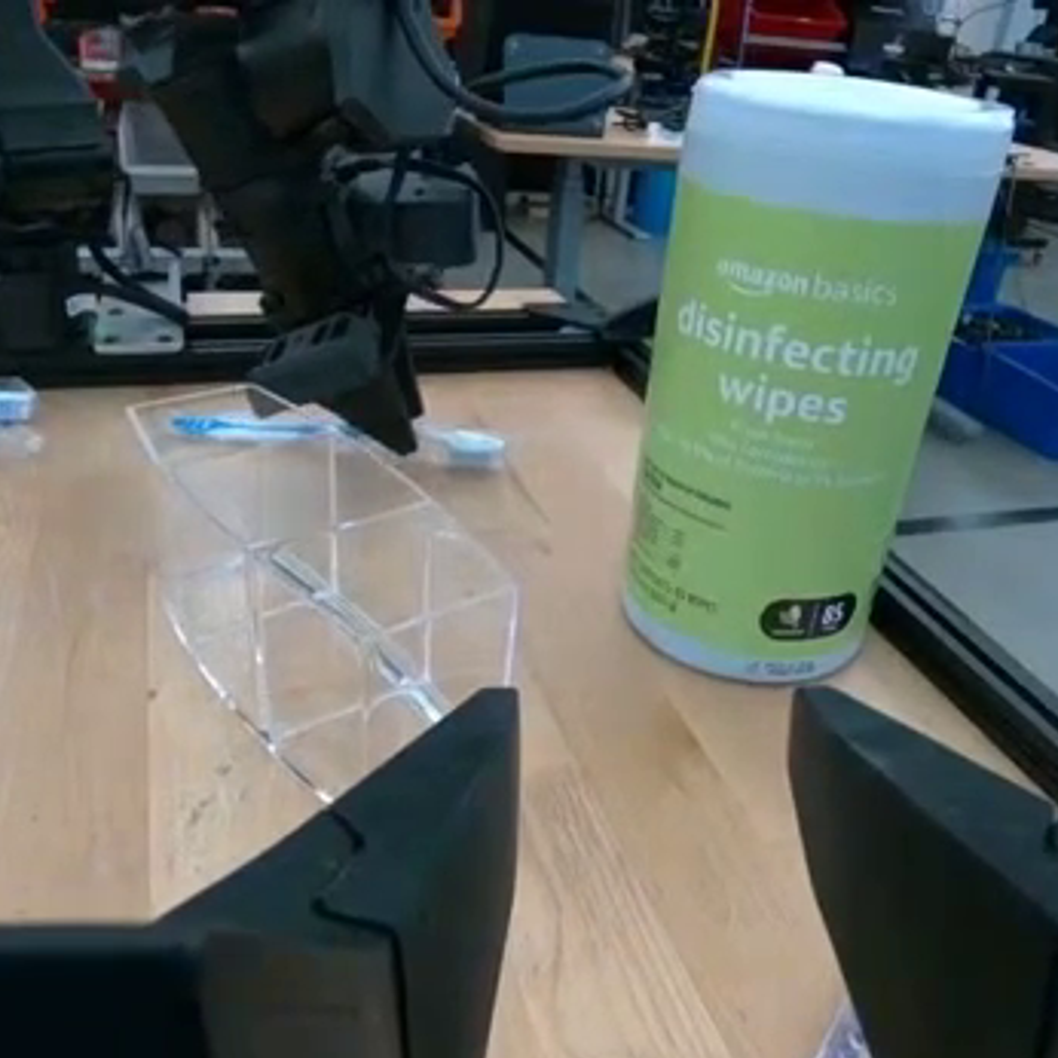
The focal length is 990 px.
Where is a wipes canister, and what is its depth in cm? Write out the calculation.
Pixel: (805, 365)
Edge pixels: (653, 348), (932, 404)
Span in the image = √((932 - 653)² + (404 - 348)²) = 285 px
Real span ≈ 10.0 cm
Depth = focal length · real span / span in the image = 990 · 10.0 / 285 = 34.7 cm
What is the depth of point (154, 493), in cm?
48.4
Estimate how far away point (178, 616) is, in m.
0.398
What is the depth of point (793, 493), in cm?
34.7
